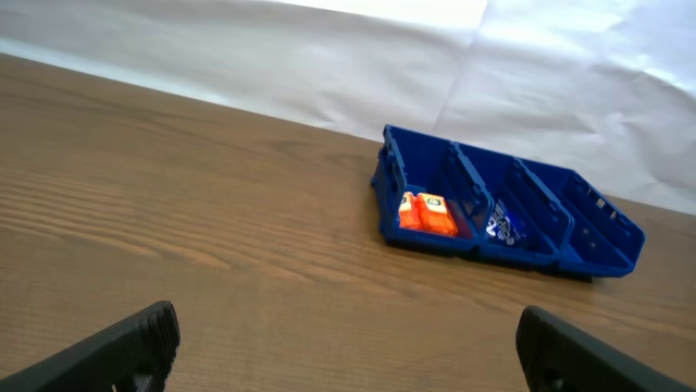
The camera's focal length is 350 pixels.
Operator: Left or right: which direction should I push the blue three-compartment plastic tray seen at 588,244 to widen its gap from the photo's centre line?
Robot: Right.
Operator: If an opening were sized for the orange box seen at 438,223 but the blue three-compartment plastic tray seen at 588,244 needed to pass through, would it be too narrow or too wide?
Robot: Too narrow.
Operator: If this photo were printed as a transparency, would the blue three-compartment plastic tray seen at 588,244 appear on the right or left when viewed face-down?
Robot: Left.
Operator: If a list named the orange box seen at 438,223 as the bulky one and the blue three-compartment plastic tray seen at 588,244 as the compact one, would the list contain an error?
Robot: Yes.
